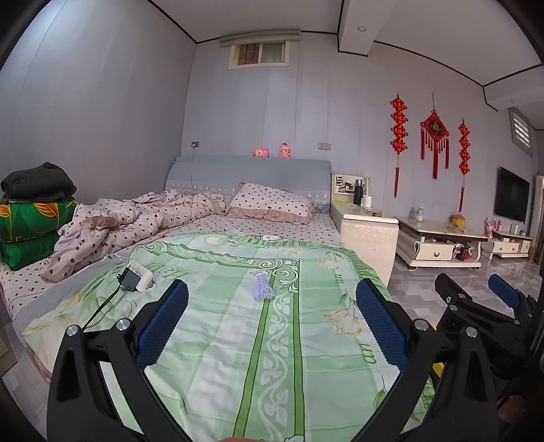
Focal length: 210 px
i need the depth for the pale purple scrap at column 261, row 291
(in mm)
It's 562 millimeters away.
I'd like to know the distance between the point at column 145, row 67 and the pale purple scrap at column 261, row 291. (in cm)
Just about 253.7 centimeters.
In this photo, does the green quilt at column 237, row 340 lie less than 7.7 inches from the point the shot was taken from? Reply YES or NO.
NO
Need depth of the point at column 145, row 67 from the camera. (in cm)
151.2 centimeters from the camera.
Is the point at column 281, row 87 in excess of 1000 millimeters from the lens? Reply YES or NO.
YES
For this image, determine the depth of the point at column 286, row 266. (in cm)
I'd estimate 79.2 centimeters.
